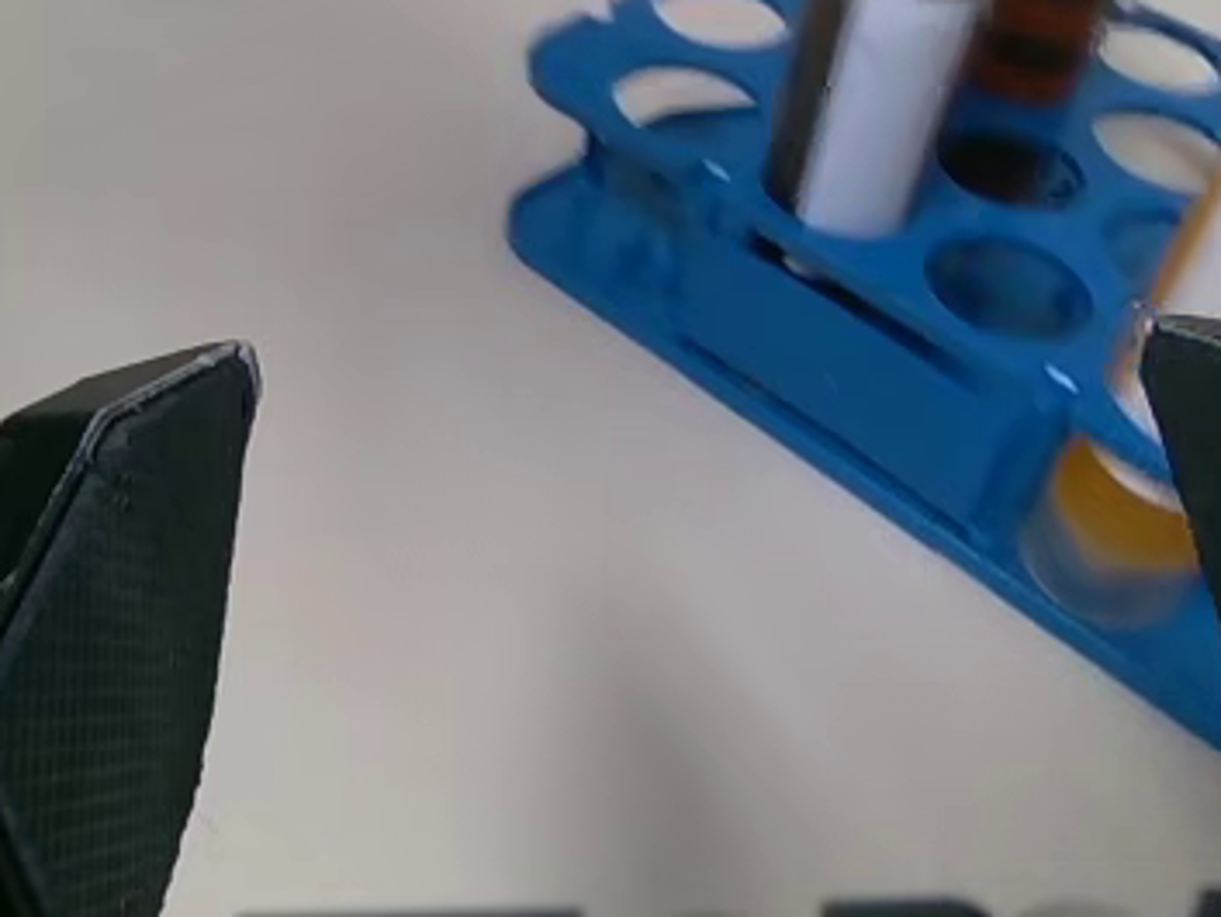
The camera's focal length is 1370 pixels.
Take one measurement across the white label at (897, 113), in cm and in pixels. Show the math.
Physical size ≈ 1.9 cm
Opposite edges: (827, 95), (937, 124)
Size in the image = √((937 - 827)² + (124 - 95)²) = 114 px
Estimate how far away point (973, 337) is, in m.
0.215
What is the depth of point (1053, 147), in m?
0.261
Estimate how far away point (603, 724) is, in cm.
20.2
